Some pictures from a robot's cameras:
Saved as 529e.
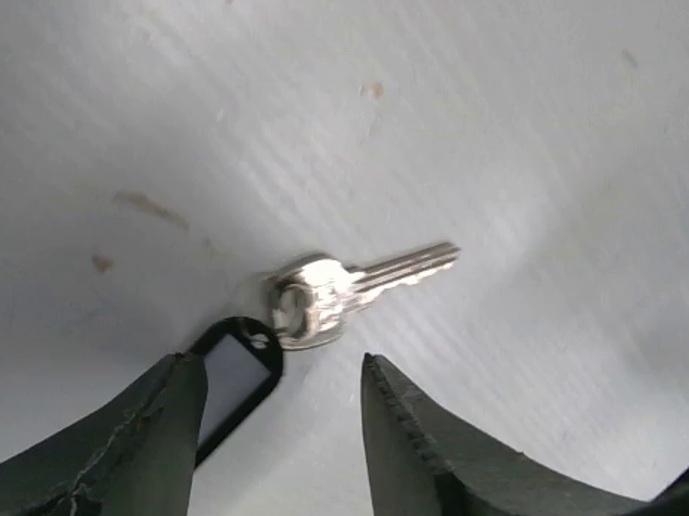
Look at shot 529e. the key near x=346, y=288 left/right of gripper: right
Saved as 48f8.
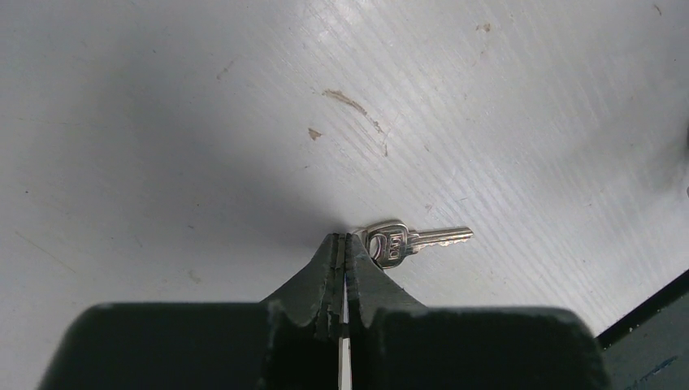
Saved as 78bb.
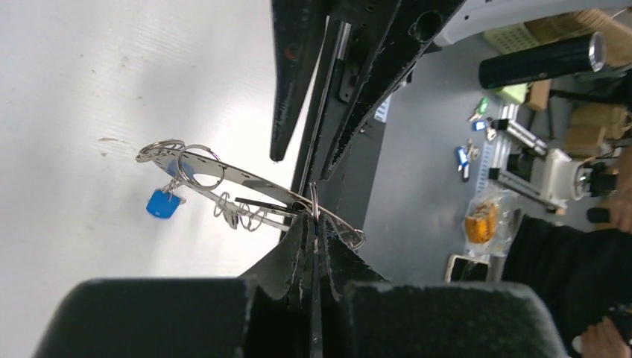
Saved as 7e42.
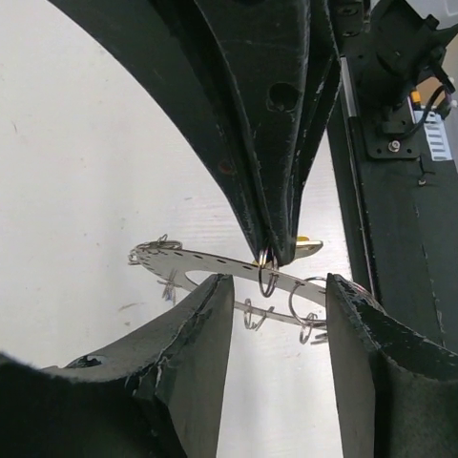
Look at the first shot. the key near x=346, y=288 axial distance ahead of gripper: 2.2 centimeters
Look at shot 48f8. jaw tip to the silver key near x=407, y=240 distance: 2.8 centimeters
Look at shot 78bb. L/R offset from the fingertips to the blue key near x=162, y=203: left 17.8 centimeters
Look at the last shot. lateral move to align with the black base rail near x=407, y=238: right 14.5 centimeters
